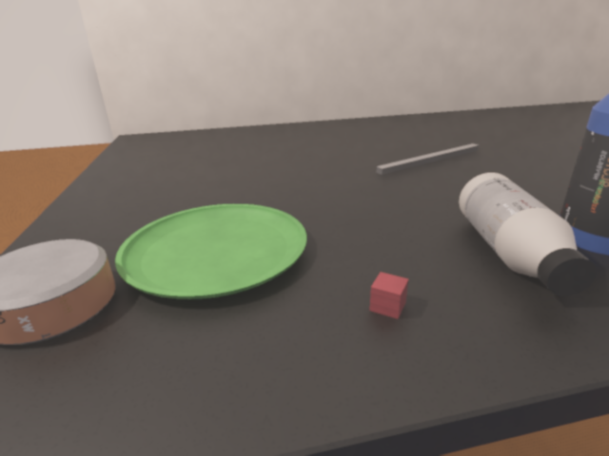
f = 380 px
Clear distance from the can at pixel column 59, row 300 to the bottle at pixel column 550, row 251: 291 millimeters
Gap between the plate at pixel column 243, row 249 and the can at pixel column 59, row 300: 4 millimeters
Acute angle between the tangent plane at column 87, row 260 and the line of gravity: 90°
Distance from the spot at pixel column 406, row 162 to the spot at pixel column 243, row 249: 299 millimeters
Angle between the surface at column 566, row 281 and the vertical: 0°
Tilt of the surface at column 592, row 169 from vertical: 0°
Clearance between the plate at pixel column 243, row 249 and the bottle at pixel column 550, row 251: 149 millimeters
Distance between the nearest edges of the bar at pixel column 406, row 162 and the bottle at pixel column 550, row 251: 158 millimeters
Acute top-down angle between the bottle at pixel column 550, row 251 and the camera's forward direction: 2°
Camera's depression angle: 27°
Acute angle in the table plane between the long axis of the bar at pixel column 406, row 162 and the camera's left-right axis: 31°
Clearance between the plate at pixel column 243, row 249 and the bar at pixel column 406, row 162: 191 millimeters
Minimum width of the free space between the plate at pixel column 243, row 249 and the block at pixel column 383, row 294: 68 millimeters
